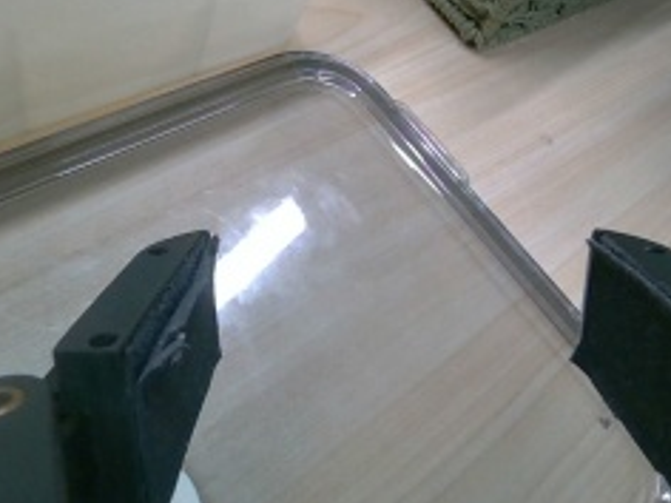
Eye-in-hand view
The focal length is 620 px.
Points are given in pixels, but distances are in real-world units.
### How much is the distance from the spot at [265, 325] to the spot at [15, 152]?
about 8.7 cm

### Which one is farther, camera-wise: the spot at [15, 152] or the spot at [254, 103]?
the spot at [254, 103]

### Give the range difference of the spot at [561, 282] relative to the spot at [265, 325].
about 4.4 cm

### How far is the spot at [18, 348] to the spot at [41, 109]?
about 6.6 cm

